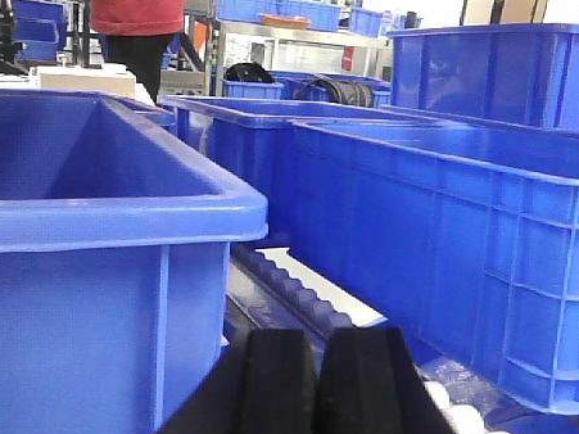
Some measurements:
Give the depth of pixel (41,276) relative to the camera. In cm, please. 24.4
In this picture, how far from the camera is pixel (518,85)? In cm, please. 99.0
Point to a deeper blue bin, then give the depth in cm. (64,292), 25.0 centimeters
